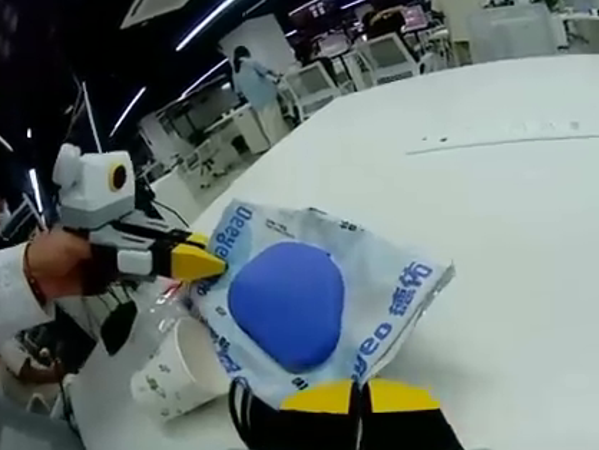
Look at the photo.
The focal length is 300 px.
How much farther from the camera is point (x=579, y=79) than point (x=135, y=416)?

About 4.0 inches.

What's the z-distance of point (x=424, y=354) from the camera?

6.6 inches, roughly.

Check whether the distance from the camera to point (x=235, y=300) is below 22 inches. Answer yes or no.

Yes

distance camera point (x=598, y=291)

Maybe 4.7 inches.

